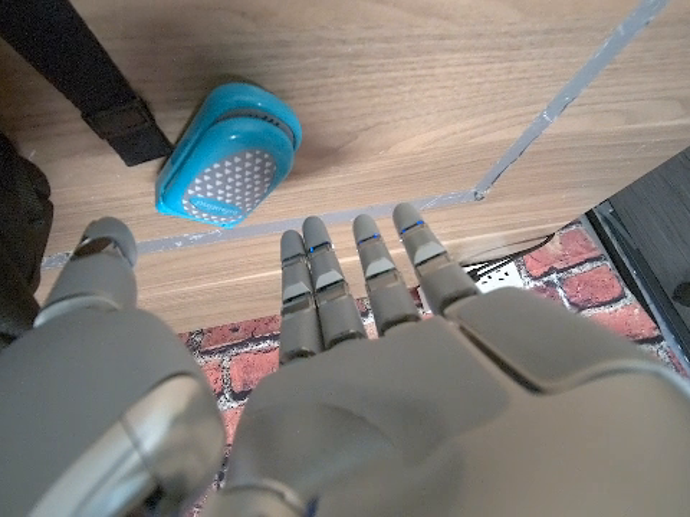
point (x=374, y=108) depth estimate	19.0 cm.
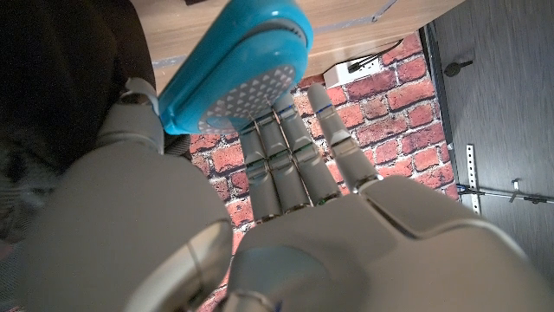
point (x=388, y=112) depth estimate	62.3 cm.
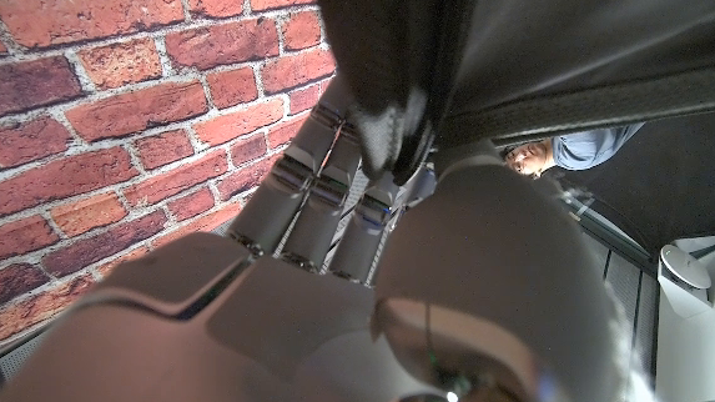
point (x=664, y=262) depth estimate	149.4 cm.
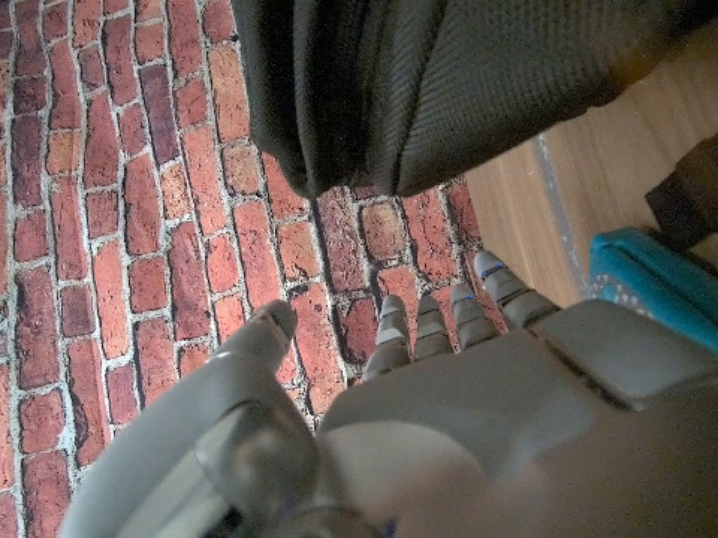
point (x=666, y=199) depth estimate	13.0 cm.
